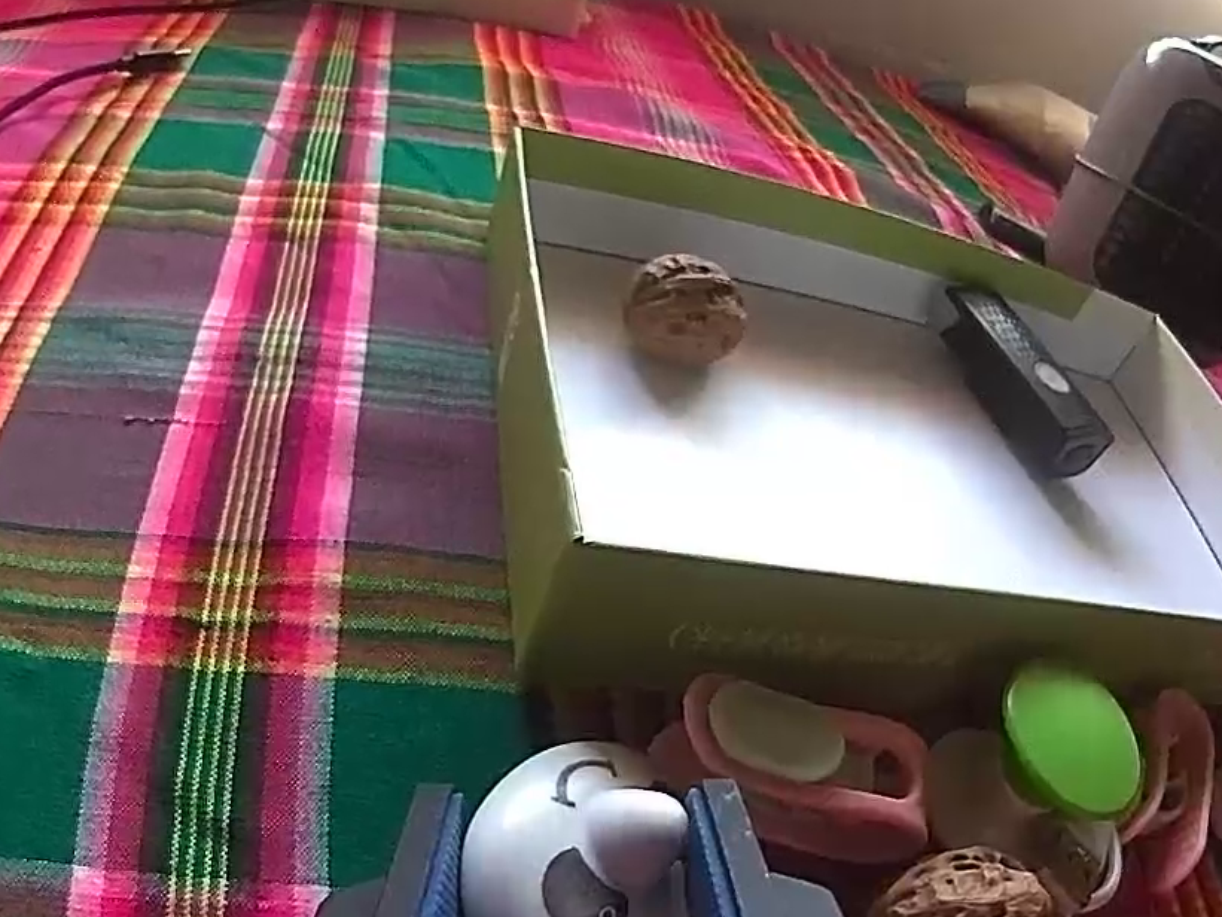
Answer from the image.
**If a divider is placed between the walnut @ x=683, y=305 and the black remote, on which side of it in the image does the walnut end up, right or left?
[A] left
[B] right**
A

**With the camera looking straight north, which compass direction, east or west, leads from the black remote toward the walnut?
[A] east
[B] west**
B

